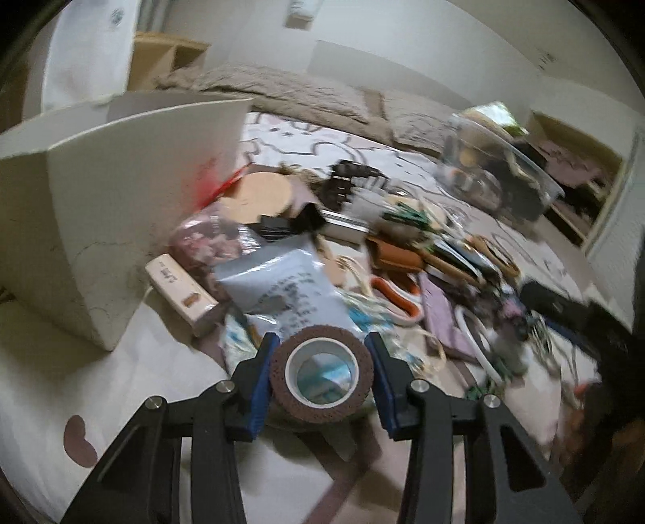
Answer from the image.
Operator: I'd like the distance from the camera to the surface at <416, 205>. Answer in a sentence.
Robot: Measured from the camera, the surface at <416, 205> is 0.275 meters away.
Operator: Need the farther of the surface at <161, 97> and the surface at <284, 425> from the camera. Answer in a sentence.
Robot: Out of the surface at <161, 97> and the surface at <284, 425>, the one further from the camera is the surface at <161, 97>.
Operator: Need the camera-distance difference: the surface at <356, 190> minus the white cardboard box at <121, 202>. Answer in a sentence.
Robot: Seen from the camera, the surface at <356, 190> lies further off than the white cardboard box at <121, 202> by about 0.153 meters.
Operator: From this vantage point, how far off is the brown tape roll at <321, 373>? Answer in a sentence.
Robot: By my estimate, the brown tape roll at <321, 373> is 0.119 meters from the camera.
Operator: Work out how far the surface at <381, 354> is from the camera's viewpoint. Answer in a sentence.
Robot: Relative to the camera, the surface at <381, 354> sits at a depth of 0.093 meters.
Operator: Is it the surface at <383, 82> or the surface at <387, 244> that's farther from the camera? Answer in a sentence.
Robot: Looking at the surface at <383, 82> and the surface at <387, 244>, the one further back is the surface at <383, 82>.
